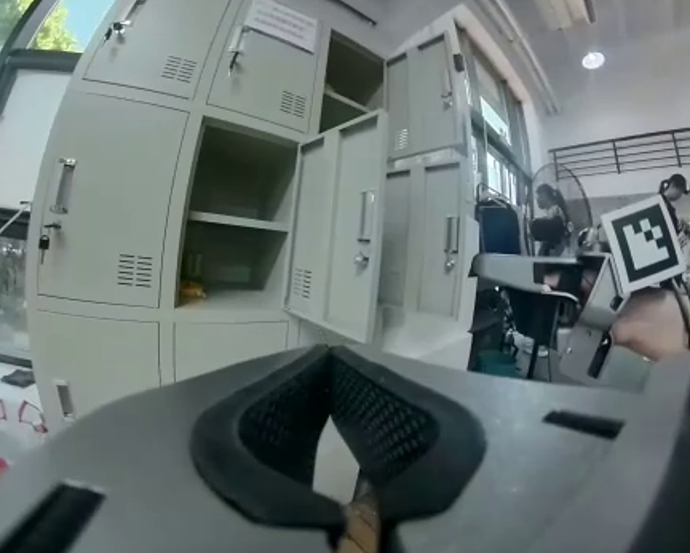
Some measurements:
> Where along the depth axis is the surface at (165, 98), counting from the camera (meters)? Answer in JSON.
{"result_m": 0.340}
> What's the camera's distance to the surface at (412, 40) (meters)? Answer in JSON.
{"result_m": 1.374}
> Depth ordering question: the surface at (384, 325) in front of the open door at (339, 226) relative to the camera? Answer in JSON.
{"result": false}
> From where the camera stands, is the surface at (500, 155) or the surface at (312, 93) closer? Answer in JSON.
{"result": "surface at (312, 93)"}
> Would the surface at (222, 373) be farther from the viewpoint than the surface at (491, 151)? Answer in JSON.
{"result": false}
